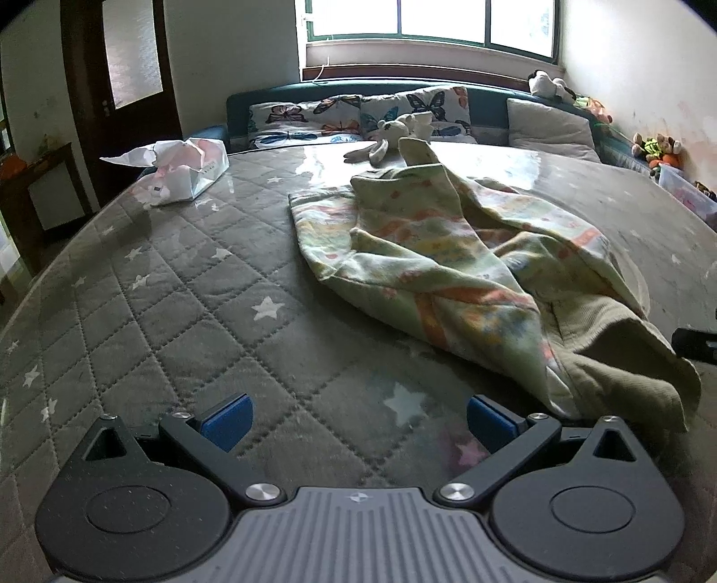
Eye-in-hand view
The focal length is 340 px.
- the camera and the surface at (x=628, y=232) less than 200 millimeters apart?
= Nope
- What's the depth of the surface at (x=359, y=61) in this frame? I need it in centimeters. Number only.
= 181.1
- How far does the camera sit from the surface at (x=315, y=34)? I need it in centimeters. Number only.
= 176.5
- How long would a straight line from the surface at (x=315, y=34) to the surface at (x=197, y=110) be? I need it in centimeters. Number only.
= 107.6
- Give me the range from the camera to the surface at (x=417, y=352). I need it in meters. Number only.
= 0.199
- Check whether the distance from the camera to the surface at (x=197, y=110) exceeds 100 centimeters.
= Yep
